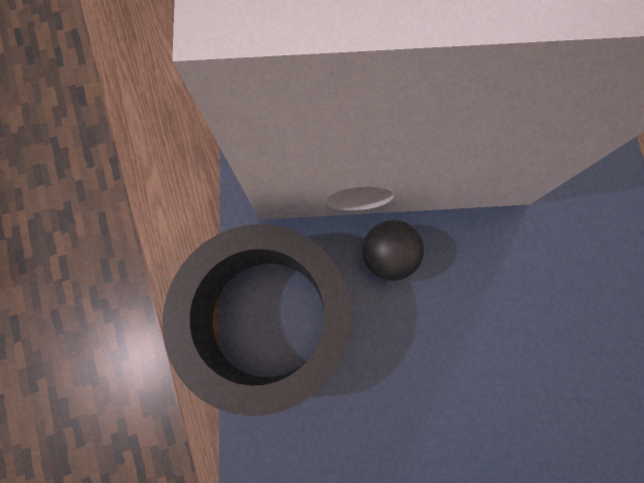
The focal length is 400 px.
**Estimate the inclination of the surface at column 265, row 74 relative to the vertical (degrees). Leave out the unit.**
0

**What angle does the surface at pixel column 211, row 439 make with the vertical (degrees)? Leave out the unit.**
90

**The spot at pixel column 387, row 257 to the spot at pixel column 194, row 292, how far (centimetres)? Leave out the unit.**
11.6

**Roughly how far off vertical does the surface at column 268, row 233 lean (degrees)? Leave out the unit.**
90

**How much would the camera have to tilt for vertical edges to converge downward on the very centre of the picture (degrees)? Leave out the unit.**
14

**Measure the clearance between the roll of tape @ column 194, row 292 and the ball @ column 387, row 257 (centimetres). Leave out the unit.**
2.1

